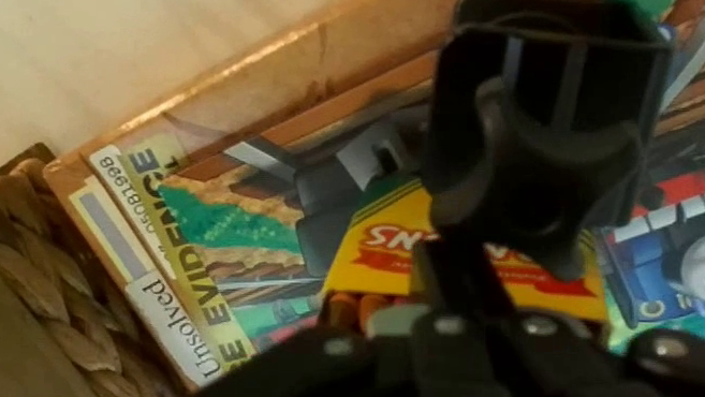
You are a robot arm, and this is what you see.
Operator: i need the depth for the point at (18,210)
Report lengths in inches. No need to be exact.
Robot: 13in
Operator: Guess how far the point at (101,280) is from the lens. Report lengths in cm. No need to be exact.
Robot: 35cm
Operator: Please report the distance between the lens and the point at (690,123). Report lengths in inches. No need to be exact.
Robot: 10in
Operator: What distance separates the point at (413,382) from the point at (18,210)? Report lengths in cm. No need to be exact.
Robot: 26cm
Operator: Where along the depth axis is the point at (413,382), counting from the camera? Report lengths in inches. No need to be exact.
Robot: 4in
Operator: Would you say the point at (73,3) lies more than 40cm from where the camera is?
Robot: no
